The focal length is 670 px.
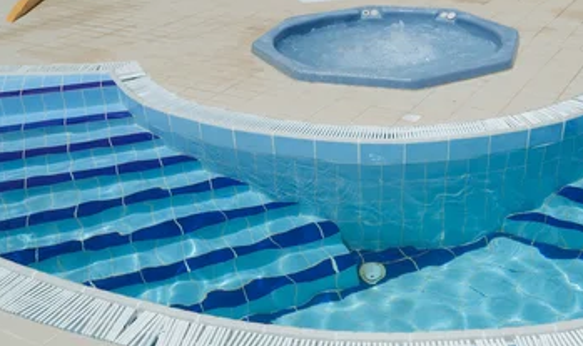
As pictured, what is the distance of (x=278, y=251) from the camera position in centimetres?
412

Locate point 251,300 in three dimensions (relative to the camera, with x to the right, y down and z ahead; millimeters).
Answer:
(-223, 718, 3804)

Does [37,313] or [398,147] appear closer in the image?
[37,313]

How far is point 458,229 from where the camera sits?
4258mm

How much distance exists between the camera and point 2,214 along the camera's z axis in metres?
4.59

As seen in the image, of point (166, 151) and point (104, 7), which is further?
point (104, 7)

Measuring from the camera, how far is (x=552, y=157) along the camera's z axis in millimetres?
4521

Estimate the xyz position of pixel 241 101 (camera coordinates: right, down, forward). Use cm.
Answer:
(-36, -53, 513)

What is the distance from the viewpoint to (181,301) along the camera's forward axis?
3.78 m

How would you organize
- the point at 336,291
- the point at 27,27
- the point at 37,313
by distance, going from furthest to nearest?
the point at 27,27 > the point at 336,291 > the point at 37,313

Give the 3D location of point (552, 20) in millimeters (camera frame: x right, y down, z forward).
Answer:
(2654, -1555, 6693)

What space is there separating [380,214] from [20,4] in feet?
17.2

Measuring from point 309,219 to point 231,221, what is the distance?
503 mm

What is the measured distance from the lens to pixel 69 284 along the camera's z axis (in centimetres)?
323

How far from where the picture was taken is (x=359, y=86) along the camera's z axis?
528 centimetres

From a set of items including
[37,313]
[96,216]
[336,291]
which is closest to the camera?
[37,313]

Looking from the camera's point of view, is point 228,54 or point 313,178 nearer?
point 313,178

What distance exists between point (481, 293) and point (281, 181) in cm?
159

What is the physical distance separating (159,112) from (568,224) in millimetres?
3012

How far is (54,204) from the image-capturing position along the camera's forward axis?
15.3ft

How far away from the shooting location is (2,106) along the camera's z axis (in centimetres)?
581

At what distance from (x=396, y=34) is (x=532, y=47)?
1408 millimetres

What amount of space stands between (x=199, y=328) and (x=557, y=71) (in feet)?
12.7
